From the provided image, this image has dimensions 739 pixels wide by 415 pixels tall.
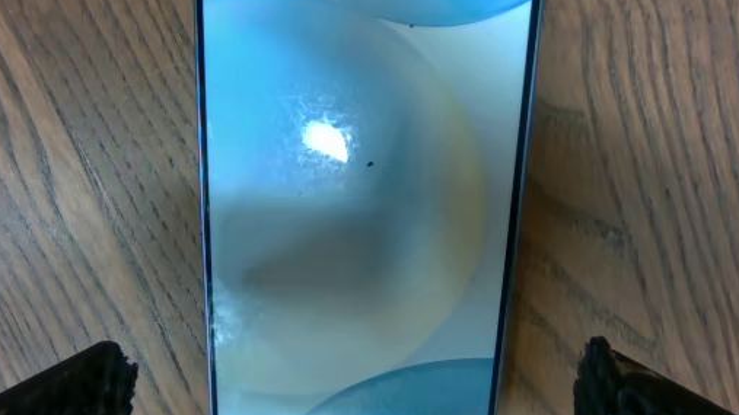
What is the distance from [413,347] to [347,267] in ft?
0.09

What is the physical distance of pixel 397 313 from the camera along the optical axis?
4.72 inches

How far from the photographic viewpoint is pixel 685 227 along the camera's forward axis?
0.405ft

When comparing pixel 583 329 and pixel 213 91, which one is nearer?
pixel 213 91

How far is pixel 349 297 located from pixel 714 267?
9.7 cm

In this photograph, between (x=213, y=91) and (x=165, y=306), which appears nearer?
(x=213, y=91)

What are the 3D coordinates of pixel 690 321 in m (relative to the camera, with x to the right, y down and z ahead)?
(0.087, 0.031, 0.129)

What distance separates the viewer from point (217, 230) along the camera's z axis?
11.7 centimetres

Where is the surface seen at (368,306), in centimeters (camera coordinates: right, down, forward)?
(0.0, 2.5, 12.0)

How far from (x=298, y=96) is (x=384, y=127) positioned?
0.02 m

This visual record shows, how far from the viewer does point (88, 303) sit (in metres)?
0.13

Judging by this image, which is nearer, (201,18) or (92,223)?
(201,18)

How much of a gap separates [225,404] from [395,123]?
8.8cm

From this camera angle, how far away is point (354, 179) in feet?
0.37

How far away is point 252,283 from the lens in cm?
11.9

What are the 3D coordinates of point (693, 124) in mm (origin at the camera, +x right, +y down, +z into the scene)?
(80, -21, 118)

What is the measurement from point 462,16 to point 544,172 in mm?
45

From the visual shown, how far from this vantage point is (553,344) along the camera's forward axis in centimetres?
13.2

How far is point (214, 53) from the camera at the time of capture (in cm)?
10.7

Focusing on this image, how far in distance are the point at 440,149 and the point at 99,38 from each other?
9.0cm

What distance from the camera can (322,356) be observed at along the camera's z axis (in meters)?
0.12
